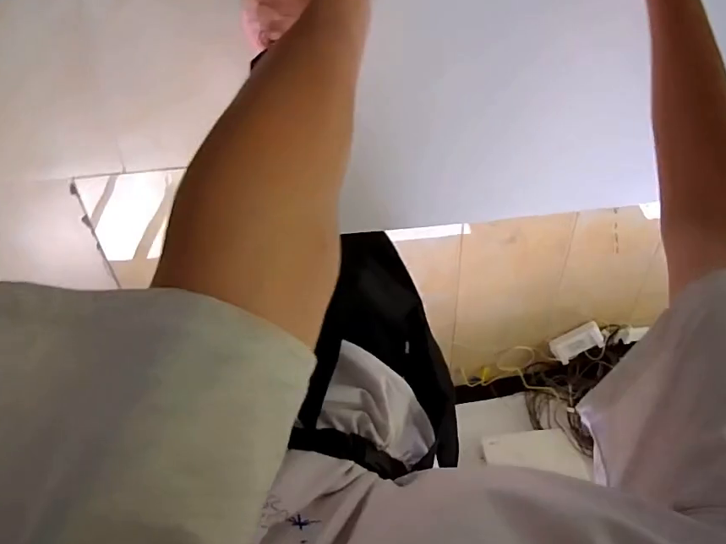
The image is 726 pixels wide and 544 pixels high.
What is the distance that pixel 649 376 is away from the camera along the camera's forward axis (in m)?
0.30

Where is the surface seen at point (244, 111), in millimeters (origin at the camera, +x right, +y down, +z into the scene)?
(-54, -69, 220)

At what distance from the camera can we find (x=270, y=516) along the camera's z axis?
0.27 m

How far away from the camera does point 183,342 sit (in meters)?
0.17

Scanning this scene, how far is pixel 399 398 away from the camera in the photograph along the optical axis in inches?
23.28

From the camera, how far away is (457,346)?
2.19 m

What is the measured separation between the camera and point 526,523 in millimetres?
233

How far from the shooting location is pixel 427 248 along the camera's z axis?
176.6 cm

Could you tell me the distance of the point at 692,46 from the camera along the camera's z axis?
31.8cm

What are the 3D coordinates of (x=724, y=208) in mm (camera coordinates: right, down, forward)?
(246, -34, 293)

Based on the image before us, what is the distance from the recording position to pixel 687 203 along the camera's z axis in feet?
1.01

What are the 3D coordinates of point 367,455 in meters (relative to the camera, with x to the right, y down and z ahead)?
(0.000, 0.189, 0.510)
